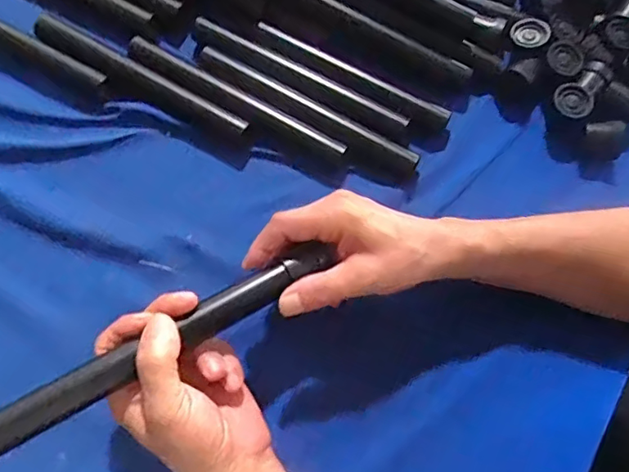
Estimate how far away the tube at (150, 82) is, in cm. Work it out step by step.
Opposite edges: (35, 26), (242, 138)
Real span ≈ 21.3 cm
Span in the image = √((242 - 35)² + (138 - 26)²) = 235 px
Focal length ≈ 540 px
Depth = focal length · real span / span in the image = 540 · 21.3 / 235 = 48.9 cm
